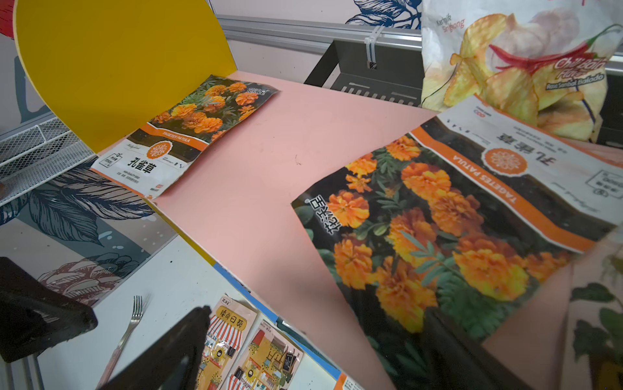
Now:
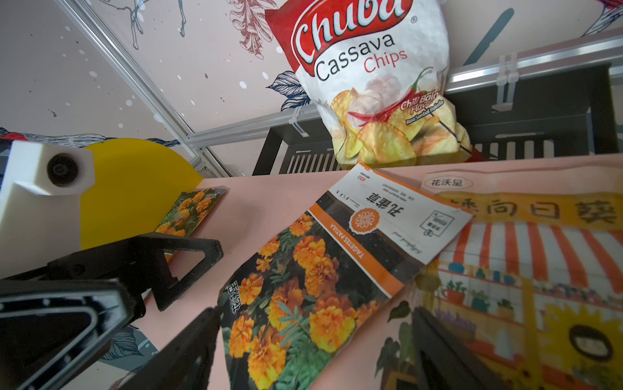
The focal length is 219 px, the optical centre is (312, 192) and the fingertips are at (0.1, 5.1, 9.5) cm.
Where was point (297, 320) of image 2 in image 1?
[436, 258]
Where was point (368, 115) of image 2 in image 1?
[518, 58]
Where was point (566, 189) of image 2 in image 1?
out of view
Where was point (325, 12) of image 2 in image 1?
out of view
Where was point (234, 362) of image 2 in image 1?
[355, 294]
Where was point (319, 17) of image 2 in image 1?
out of view
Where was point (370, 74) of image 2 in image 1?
[547, 3]
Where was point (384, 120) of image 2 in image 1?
[531, 72]
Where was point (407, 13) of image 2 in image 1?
out of view
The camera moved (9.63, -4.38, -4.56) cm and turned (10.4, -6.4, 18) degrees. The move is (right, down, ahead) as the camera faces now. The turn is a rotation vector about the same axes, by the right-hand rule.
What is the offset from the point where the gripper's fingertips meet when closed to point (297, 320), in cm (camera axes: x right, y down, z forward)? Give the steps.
In image 1: (436, 258)
Lens distortion: small
With the camera's turn undone = (436, 258) rotated by (-10.4, 6.4, -18) degrees = (503, 258)
Disparity in x = 503 − 297 = 206 px
Pixels from centre = 503 − 312 = 191 px
Depth = (focal length × move right − pixels from centre × move ahead) ÷ disparity = (219 × 9.63 − 191 × (-4.56)) ÷ 206 = (2108.97 − (-870.96)) ÷ 206 = 2979.93 ÷ 206 = 14.5 cm
Right of the camera ≈ -1.0 cm
Down from the camera ≈ 7.9 cm
Offset = (right, down, depth) − fingertips = (-1.0, 7.9, 14.5) − (0.1, 5.1, 9.5) = (-1.1, 2.8, 5.0) cm
Is that point where the fingertips would close? no
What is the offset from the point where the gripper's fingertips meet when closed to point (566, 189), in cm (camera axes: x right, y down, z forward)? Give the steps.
In image 1: out of view, so can't triangulate
Estimated depth ≈ 12.1 cm
Right of the camera = (x − centre x) × depth ÷ focal length = (566 − 312) × 12.1 ÷ 219 = 14.0 cm
Down from the camera = (y − centre y) × depth ÷ focal length = (189 − 192) × 12.1 ÷ 219 = -0.2 cm
Offset = (right, down, depth) − fingertips = (14.0, -0.2, 12.1) − (0.1, 5.1, 9.5) = (13.9, -5.3, 2.6) cm
Is that point where the fingertips would close? no
